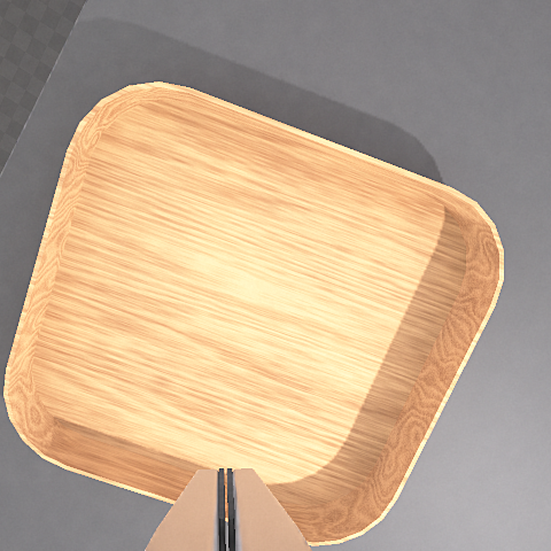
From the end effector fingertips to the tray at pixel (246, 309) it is 17.5 cm.
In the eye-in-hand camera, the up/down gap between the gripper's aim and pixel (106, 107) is 15.3 cm up.
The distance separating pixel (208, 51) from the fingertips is 26.3 cm.
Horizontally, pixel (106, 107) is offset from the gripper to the left.
